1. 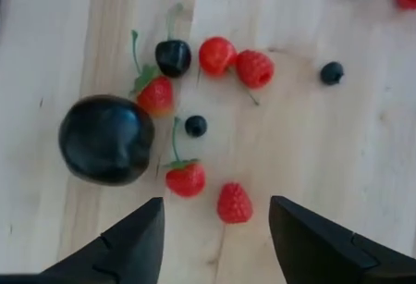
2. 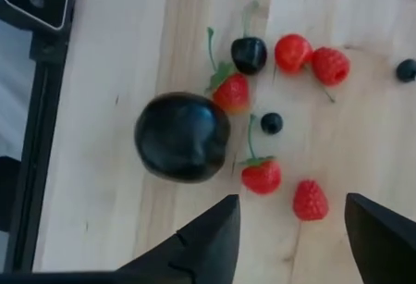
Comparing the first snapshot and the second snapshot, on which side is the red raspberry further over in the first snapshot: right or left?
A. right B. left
B.
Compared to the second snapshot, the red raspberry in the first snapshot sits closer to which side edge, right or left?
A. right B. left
B.
